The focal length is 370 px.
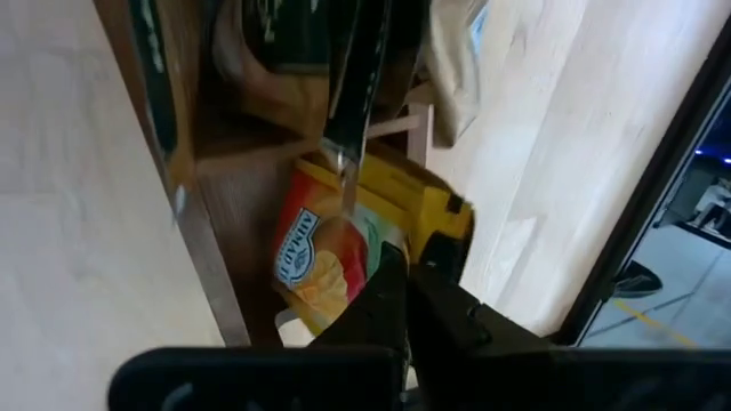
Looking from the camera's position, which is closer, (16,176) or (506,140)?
(16,176)

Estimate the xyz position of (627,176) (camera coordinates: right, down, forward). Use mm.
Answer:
(212, -25, 296)

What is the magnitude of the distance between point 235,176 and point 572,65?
7.46 inches

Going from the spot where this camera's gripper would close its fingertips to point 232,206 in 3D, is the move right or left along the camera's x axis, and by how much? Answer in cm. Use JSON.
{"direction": "left", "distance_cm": 6.6}

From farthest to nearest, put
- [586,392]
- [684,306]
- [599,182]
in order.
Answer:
[684,306]
[599,182]
[586,392]

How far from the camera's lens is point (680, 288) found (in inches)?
127.89

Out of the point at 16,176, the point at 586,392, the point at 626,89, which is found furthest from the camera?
the point at 626,89

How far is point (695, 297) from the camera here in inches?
130.97

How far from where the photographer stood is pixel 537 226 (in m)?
0.271

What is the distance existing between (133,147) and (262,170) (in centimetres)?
4.5

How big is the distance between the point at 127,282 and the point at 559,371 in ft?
0.533

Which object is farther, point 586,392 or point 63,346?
point 63,346

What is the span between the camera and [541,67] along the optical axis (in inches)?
7.66

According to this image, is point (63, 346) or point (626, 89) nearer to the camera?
point (63, 346)

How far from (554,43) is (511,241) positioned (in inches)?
5.23

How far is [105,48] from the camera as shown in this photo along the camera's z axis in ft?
0.356

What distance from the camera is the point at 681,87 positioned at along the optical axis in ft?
0.875

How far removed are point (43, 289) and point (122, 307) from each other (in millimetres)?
27

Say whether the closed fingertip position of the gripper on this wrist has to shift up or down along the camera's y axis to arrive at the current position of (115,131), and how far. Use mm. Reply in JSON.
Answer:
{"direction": "up", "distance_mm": 43}

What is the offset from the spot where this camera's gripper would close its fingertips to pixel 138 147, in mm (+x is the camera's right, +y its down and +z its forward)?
(-89, -39, 17)

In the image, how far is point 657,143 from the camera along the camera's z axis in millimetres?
291

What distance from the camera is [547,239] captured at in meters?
0.287

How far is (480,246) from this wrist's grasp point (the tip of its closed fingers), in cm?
15.5

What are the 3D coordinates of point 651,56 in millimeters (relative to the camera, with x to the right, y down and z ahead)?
(182, -96, 233)

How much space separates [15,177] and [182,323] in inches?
3.45

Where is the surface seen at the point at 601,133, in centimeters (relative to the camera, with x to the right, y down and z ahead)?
(16.0, -5.1, 25.0)

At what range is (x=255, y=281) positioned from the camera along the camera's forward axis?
17.1 cm
